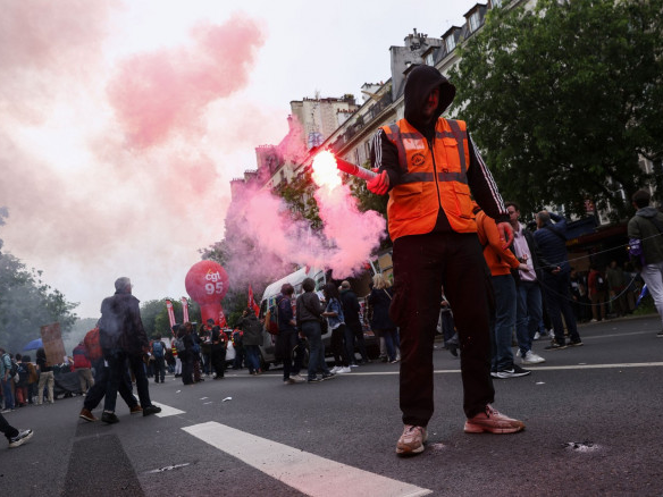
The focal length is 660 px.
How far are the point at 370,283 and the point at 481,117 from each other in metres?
9.19

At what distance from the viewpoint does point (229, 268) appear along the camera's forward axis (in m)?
35.6

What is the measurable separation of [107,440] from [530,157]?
19125 mm

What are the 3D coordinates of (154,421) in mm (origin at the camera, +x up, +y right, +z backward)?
(-1995, -2034, -7596)

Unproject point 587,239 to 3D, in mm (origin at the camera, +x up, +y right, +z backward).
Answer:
(398, 11952, -30529)

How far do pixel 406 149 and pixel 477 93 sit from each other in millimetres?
20397

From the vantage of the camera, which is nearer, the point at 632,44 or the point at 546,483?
the point at 546,483

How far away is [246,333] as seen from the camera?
17.4m

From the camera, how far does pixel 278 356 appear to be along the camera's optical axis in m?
11.8

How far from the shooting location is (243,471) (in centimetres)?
363

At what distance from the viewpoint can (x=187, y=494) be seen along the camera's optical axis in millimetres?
3306

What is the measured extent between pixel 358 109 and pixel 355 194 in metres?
21.1

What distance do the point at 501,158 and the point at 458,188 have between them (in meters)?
19.3

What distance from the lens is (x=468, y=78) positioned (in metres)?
23.5

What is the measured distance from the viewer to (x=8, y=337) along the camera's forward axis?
4304 cm

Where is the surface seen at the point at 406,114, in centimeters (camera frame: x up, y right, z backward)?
(78, 44, -378)

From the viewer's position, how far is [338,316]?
1322cm

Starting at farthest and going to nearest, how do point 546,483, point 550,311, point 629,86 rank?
point 629,86 → point 550,311 → point 546,483

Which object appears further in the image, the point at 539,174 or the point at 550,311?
the point at 539,174

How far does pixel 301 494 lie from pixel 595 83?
20683 millimetres

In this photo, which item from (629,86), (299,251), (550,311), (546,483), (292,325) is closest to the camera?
(546,483)

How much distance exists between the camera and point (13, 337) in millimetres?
44985

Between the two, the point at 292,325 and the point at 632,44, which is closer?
the point at 292,325
